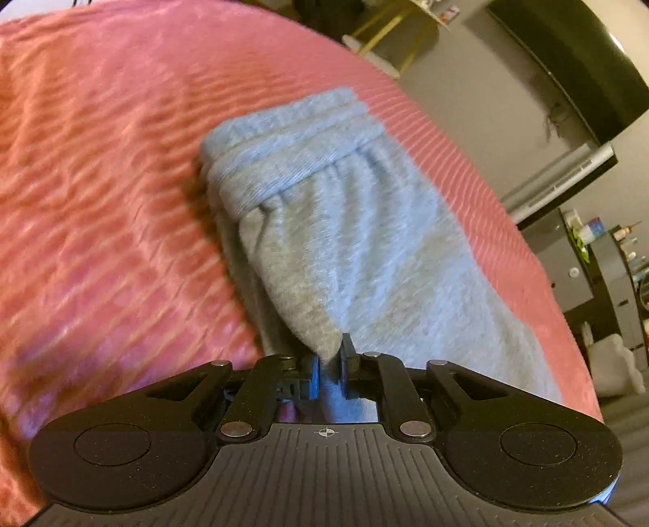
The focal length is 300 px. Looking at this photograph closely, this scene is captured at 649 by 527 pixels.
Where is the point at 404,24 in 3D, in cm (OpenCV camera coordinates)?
(44.7, -140.9, 128.1)

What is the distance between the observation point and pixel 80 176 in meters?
0.126

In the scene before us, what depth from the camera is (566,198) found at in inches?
45.53

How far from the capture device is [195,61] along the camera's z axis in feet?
0.742

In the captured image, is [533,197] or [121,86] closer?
[121,86]

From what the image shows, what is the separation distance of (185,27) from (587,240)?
6.406ft

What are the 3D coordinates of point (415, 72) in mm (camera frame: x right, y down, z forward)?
(521, -1158, 1461)

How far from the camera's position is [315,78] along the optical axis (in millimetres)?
335

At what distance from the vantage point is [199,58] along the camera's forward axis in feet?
0.759

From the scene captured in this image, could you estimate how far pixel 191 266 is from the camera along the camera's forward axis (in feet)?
0.488

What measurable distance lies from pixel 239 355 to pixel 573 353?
726 mm

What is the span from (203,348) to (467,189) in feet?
1.474

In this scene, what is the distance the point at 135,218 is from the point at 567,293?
5.723 feet

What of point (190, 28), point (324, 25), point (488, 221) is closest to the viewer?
point (190, 28)

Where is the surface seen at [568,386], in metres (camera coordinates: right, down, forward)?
(0.462, 0.223, 0.411)

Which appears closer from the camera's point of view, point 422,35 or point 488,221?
point 488,221

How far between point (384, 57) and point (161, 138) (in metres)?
1.789

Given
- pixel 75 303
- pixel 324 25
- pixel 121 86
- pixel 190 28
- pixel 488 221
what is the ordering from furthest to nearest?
pixel 324 25, pixel 488 221, pixel 190 28, pixel 121 86, pixel 75 303

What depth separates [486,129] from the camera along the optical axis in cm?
144.5

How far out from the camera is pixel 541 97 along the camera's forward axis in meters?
1.164

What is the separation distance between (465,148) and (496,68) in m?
0.551

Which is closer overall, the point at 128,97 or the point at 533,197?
the point at 128,97

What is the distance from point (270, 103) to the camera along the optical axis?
25.4 cm
